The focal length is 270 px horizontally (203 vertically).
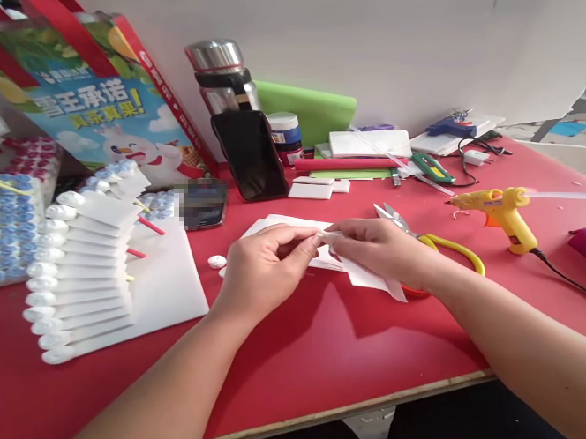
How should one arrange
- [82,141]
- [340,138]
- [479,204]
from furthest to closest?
1. [340,138]
2. [82,141]
3. [479,204]

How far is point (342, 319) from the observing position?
0.27 m

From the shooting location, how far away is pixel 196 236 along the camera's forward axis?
0.42 meters

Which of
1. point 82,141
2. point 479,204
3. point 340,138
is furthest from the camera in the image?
point 340,138

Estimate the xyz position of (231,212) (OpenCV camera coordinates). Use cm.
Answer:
(-9.6, -1.2, 47.0)

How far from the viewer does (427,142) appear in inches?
21.34

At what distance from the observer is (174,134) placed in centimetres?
46.9

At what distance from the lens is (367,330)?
25.3 centimetres

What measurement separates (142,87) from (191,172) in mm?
157

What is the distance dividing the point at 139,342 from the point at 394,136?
1.922ft

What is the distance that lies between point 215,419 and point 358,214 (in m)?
0.34

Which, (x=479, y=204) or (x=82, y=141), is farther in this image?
(x=82, y=141)

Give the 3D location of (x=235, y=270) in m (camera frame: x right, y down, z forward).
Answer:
(-0.046, 0.056, 0.230)

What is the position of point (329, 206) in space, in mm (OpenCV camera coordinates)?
(60, -28, 441)

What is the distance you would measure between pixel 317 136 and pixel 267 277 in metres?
0.49

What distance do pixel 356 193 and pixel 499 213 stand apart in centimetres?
22.4

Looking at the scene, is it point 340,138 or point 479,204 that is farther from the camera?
point 340,138

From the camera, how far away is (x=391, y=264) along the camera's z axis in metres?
0.21

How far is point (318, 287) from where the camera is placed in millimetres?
311

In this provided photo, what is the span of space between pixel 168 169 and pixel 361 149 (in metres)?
0.34

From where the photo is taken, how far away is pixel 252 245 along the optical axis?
0.765 ft

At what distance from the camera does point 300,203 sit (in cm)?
46.2

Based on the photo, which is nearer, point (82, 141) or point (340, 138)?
point (82, 141)
